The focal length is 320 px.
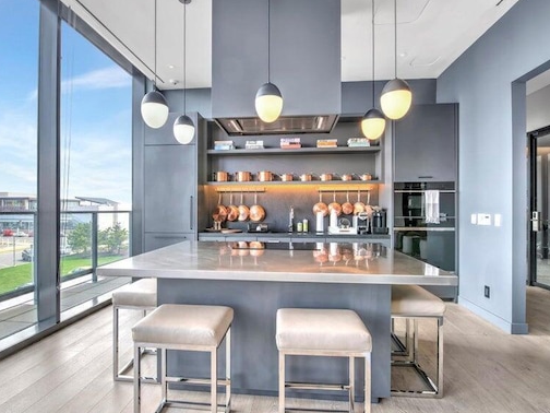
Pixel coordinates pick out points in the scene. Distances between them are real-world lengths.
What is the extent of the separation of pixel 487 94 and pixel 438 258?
2.05 meters

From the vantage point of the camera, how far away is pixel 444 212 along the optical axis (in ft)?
14.1

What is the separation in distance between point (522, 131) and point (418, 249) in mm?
1750

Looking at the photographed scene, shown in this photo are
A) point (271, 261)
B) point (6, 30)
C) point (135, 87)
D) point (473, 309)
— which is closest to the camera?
point (271, 261)

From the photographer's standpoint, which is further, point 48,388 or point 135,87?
point 135,87

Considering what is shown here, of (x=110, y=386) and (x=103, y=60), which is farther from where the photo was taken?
(x=103, y=60)

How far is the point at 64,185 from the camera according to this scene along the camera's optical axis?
3.22m

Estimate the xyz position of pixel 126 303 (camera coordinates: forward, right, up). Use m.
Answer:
(2.27, -1.08, -0.70)

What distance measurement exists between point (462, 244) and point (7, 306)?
16.5 feet

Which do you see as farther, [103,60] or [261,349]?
[103,60]

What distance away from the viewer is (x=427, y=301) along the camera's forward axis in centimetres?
210

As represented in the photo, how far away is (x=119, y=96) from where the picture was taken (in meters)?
4.52

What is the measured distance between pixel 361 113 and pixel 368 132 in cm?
209

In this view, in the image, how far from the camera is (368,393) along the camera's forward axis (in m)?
1.58

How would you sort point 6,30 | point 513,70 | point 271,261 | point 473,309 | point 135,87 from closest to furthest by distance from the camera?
point 271,261, point 6,30, point 513,70, point 473,309, point 135,87

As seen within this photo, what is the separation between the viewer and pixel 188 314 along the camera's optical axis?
170 centimetres

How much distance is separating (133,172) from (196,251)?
2946 millimetres

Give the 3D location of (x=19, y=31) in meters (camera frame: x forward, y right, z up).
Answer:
(2.77, -2.30, 1.57)

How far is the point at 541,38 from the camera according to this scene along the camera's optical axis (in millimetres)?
2947

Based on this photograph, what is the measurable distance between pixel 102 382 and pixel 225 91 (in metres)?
2.41

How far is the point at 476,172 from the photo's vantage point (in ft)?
12.8

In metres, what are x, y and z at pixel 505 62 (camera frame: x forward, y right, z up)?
(3.42, 2.35, 1.47)

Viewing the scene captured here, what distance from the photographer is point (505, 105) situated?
3.42 m
